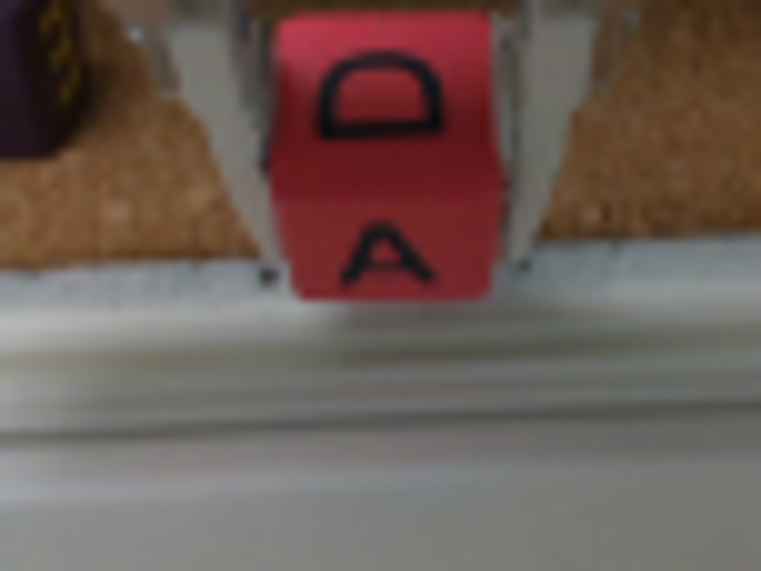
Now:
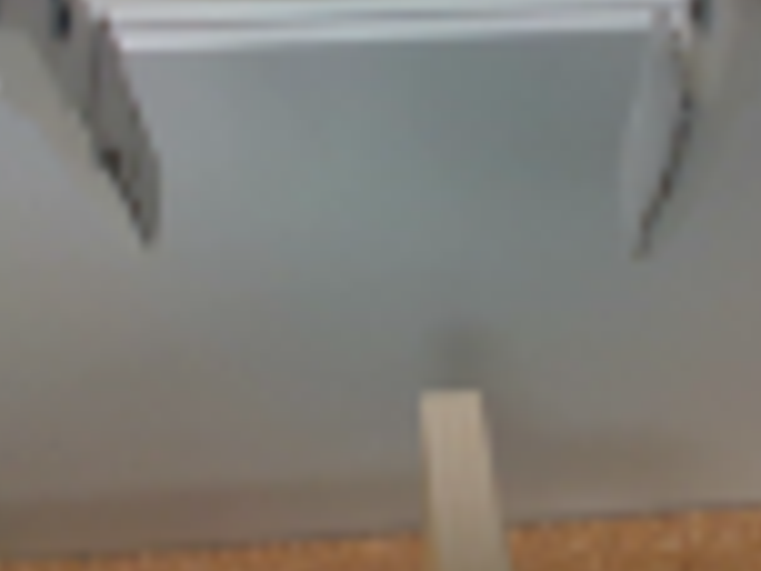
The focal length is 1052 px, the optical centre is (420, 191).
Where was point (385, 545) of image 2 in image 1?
out of view
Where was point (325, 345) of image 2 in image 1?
out of view
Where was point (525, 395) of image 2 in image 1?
out of view
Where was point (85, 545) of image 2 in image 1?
out of view
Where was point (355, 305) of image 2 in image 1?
out of view
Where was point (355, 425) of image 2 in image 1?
out of view
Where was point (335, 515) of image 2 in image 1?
out of view
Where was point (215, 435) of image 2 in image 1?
out of view
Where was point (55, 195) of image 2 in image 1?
out of view
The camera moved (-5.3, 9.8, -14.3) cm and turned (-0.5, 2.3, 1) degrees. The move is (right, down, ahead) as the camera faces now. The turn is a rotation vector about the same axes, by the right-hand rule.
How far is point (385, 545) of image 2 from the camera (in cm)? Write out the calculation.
Match in image 1: out of view, so can't triangulate
Depth by eye ≈ 44.2 cm
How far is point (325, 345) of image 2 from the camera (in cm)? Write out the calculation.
Match in image 1: out of view, so can't triangulate
Depth by eye ≈ 38.5 cm
